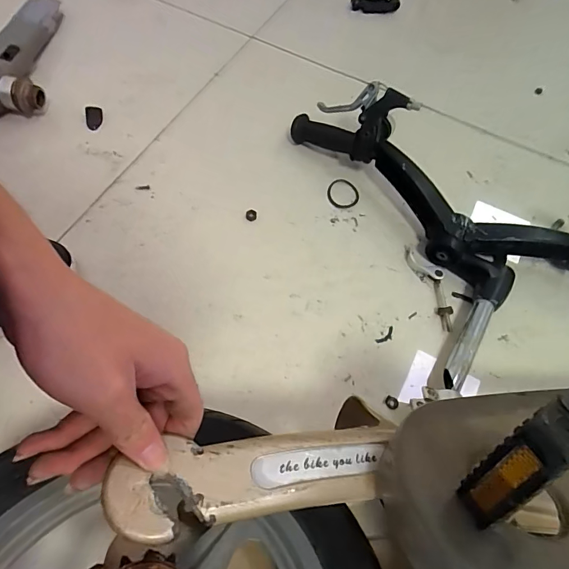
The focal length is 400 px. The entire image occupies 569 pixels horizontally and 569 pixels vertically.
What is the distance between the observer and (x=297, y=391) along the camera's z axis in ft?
1.351

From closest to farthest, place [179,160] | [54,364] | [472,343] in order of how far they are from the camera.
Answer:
[54,364] < [472,343] < [179,160]

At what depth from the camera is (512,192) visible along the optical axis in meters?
0.542

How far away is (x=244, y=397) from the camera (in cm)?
40.7

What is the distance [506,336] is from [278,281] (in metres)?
0.267

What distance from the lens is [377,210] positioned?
51.7cm

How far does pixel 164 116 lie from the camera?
64.5 centimetres

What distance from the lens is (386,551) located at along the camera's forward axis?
309 mm

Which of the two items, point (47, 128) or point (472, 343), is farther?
point (47, 128)

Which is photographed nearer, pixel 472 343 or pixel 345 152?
pixel 472 343

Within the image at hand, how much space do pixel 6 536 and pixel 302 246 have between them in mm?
369

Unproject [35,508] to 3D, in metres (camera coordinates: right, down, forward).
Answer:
(-0.151, 0.136, 0.242)

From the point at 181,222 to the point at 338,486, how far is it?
36.0 cm

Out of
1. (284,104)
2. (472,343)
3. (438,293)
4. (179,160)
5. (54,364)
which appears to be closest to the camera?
(54,364)

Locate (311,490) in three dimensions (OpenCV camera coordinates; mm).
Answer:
(15, 117, 225)

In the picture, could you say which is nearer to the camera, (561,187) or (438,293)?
(438,293)

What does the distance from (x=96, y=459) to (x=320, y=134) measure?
18.10 inches

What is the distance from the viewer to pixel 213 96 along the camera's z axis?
0.572m

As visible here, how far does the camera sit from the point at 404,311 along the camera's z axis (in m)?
0.455

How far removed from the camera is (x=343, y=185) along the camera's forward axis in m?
0.526

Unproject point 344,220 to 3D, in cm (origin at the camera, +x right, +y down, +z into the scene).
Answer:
(7.6, -8.2, 50.8)

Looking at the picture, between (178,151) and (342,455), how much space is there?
1.452 feet

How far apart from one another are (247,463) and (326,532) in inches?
3.48
